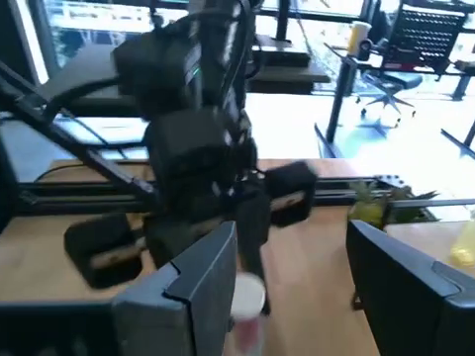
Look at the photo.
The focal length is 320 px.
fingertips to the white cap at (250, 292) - 3.9 in
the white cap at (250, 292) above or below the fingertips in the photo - below
